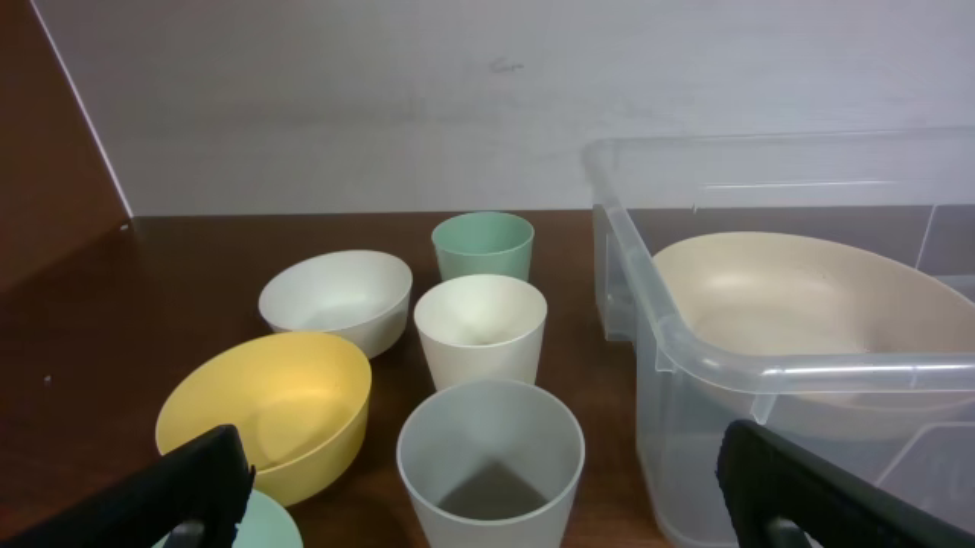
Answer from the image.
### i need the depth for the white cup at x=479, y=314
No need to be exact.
33 centimeters

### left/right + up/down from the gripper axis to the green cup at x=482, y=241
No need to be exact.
1 centimeter to the left, 8 centimeters down

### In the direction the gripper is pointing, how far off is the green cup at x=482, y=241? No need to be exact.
31 centimeters

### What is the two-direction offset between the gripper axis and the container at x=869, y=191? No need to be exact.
31 centimeters to the right and 4 centimeters down

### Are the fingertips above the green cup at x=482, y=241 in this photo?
no

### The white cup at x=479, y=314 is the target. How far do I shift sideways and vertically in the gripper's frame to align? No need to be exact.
1 centimeter to the left and 10 centimeters down

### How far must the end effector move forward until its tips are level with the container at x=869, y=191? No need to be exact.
31 centimeters

